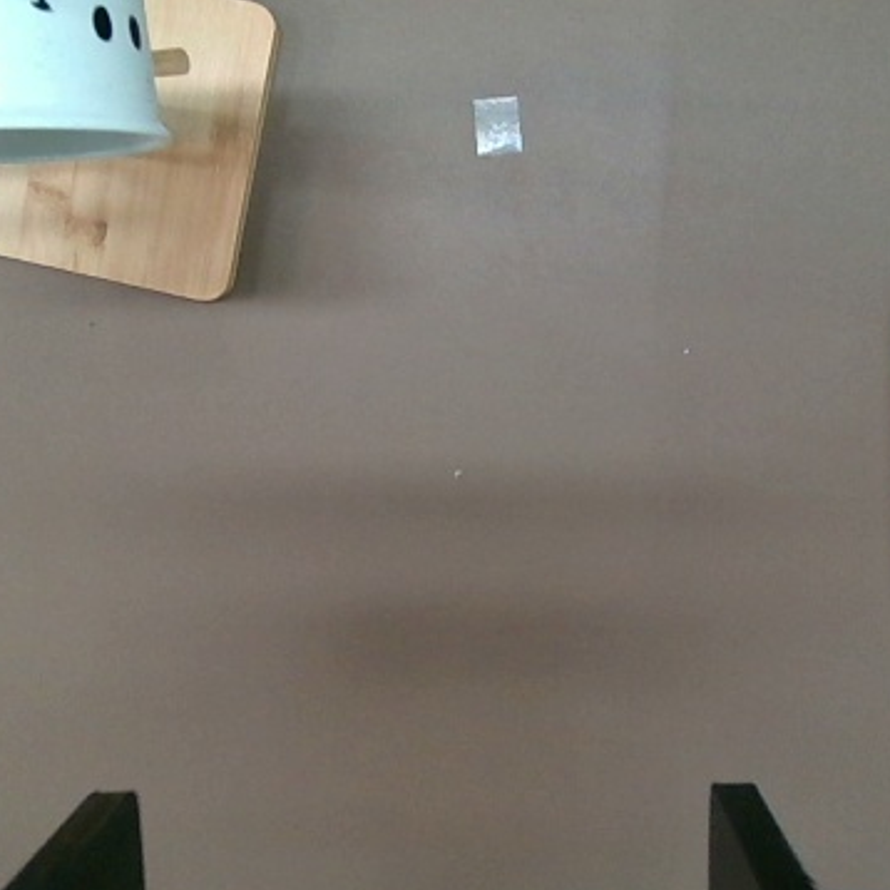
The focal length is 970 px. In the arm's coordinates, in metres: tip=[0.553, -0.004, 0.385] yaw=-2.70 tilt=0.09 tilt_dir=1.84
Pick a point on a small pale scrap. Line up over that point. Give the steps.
Small pale scrap: pixel (498, 130)
Going straight down, the gripper lands at: (485, 435)
Gap right in the picture ~ 0.010 m
Gap up in the picture ~ 0.167 m
Picture right, in the arm's axes = (cos(yaw), sin(yaw)) = (cos(-2.70), sin(-2.70)) = (-0.904, -0.427)
Picture up, in the arm's axes = (-sin(yaw), cos(yaw)) = (0.427, -0.904)
Move = gap right * picture right + gap up * picture up = 0.010 * (-0.904, -0.427) + 0.167 * (0.427, -0.904) = (0.062, -0.155) m
New position = tip + move = (0.553, -0.004) + (0.062, -0.155) = (0.615, -0.159) m
Distance to move = sqrt(0.062**2 + (-0.155)**2) = 0.167 m
Lined up already (within 0.02 m)? 0.167 >= 0.02, so no
